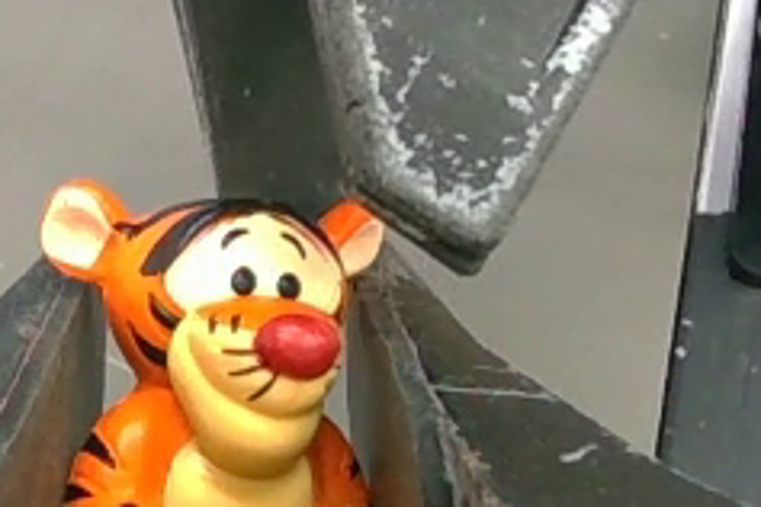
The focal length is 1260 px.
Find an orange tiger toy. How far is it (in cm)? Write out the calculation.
Pixel: (216, 502)
Opposite edges: (76, 464), (352, 454)
Size in the image = √((352 − 76)² + (464 − 454)²) = 276 px
Real size ≈ 2.5 cm
Distance from the camera = focal length × real size / size in the image = 1260 × 2.5 / 276 = 11.4 cm
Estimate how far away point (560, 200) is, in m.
0.404
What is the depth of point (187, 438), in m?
0.109
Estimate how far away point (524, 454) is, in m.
0.084
